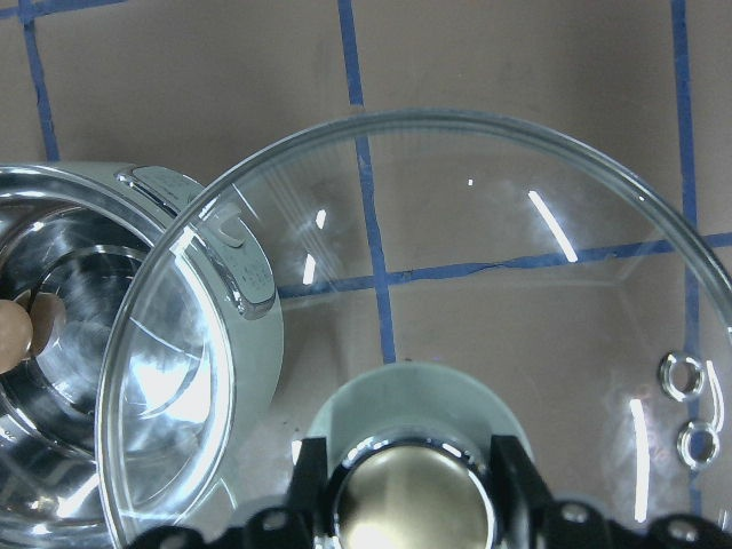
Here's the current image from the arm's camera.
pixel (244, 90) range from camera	15.8 in
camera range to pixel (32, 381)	15.7 in
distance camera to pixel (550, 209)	15.8 in
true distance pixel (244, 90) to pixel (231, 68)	0.7 in
